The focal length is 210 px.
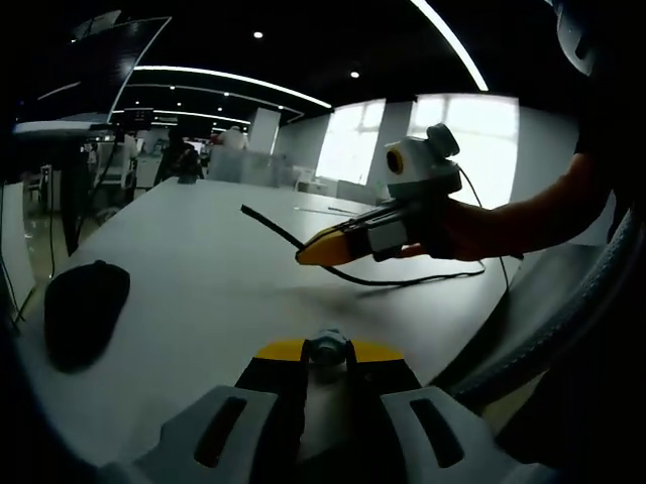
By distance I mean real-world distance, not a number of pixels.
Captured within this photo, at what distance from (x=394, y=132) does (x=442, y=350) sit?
3.70 meters

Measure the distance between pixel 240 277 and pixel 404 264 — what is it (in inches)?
11.27

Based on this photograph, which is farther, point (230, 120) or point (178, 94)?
point (230, 120)

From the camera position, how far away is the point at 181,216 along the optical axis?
33.9cm

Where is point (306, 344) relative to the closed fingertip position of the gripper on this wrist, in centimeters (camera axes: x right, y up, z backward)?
(-1.5, 0.2, 0.5)

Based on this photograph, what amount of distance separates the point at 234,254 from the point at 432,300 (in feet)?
0.86

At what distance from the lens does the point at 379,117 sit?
3.42m

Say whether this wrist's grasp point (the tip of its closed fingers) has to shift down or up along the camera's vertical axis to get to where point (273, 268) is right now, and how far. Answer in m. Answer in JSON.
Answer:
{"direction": "up", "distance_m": 0.030}

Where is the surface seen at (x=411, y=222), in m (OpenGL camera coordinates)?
(0.074, 0.019, -0.177)

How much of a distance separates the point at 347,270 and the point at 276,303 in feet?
0.43

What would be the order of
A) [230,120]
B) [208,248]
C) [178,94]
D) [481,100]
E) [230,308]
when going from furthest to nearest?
[230,120], [178,94], [481,100], [208,248], [230,308]

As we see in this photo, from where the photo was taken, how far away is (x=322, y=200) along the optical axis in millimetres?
1156

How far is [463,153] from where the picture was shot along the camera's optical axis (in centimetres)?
222.2

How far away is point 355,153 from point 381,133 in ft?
2.35

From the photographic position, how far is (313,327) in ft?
0.53

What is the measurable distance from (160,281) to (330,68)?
14.483 ft

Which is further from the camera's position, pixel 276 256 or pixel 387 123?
pixel 387 123

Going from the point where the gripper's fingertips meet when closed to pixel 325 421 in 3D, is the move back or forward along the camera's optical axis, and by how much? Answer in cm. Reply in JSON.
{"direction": "back", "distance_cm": 3.4}

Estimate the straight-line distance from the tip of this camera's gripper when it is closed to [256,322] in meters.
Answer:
0.07

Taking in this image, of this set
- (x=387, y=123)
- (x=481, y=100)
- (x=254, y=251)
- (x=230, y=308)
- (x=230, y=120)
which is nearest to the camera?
(x=230, y=308)

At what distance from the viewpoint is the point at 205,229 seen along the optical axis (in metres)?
0.31

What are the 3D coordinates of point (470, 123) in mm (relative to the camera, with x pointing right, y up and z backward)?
(1949, 1632, -2051)

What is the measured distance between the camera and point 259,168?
1.18 metres

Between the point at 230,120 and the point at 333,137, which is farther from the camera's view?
the point at 230,120

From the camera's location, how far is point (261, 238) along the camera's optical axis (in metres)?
0.33

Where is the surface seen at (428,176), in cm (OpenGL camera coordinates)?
(9.3, 6.1, -17.2)

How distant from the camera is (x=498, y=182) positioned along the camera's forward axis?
187.0cm
